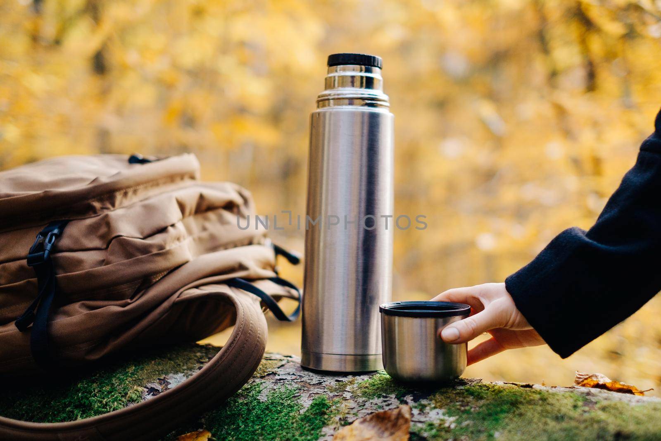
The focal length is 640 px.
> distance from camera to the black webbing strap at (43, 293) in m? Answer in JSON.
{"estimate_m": 0.571}
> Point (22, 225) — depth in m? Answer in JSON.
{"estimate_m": 0.604}
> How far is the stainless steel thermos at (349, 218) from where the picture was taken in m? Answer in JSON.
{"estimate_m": 0.593}
